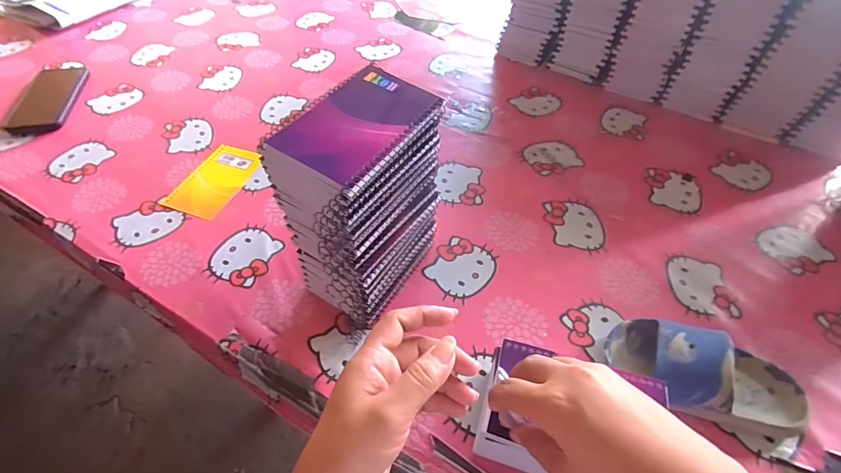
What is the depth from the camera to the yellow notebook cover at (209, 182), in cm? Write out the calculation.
Edges: (159, 203), (260, 156)
Physical span parallel to the image plane ≈ 15.1 cm
Span in the image = √((260 - 159)² + (203 - 156)²) = 111 px
Focal length ≈ 420 px
Depth = focal length · physical span / span in the image = 420 · 15.1 / 111 = 57.1 cm
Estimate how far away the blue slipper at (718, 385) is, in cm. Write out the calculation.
Edges: (603, 344), (808, 404)
Physical span parallel to the image plane ≈ 19.7 cm
Span in the image = √((808 - 603)² + (404 - 344)²) = 214 px
Depth = focal length · physical span / span in the image = 420 · 19.7 / 214 = 38.7 cm
